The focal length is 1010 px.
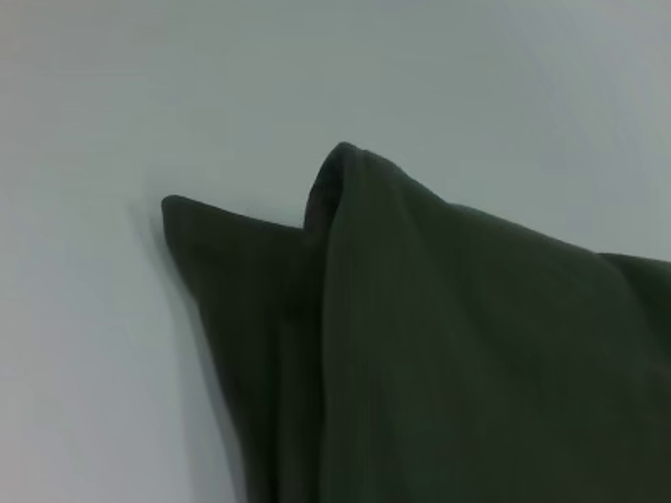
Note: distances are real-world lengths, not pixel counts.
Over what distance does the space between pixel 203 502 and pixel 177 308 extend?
6.9cm

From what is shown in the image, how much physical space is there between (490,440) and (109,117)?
7.09 inches

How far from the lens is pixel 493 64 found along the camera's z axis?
0.549m

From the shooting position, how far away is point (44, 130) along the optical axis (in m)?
0.343

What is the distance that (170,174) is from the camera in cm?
35.2

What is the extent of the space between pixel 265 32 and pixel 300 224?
15.0cm

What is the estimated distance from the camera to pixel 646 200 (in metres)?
0.483

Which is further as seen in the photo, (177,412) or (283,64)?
(283,64)

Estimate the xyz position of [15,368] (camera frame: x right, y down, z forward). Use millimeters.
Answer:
(-82, 30, 256)

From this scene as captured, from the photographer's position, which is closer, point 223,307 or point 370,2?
point 223,307

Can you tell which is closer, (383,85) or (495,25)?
(383,85)

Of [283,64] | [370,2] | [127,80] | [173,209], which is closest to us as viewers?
[173,209]

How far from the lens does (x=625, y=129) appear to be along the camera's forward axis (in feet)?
1.784

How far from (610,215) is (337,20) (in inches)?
6.63

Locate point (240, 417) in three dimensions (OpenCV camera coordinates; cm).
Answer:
(-2.5, 4.4, 26.8)

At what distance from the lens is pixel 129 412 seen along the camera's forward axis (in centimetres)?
26.0

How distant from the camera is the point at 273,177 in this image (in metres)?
0.376

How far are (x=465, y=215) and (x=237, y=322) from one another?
0.083m

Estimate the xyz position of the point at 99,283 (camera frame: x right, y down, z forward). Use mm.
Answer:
(-69, 10, 294)

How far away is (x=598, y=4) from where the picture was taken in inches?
27.93

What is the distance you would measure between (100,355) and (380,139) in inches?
7.68

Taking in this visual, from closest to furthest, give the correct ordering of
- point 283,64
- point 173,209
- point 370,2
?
1. point 173,209
2. point 283,64
3. point 370,2

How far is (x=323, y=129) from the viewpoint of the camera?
41.9cm
